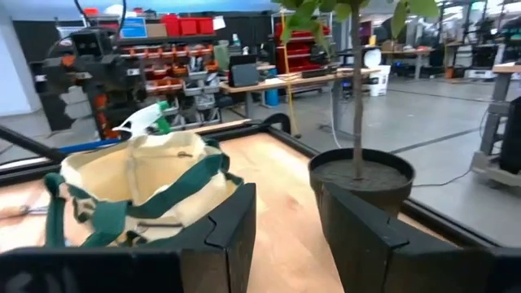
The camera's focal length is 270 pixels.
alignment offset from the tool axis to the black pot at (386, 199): 4.6 in to the right and 3.5 in down
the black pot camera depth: 10.6 in
